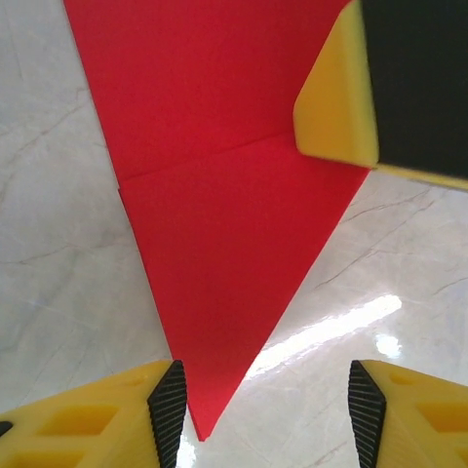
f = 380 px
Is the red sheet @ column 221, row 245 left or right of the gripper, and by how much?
Estimate: 0.015 metres left.
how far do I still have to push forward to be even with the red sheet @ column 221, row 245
Looks like 0.050 metres.
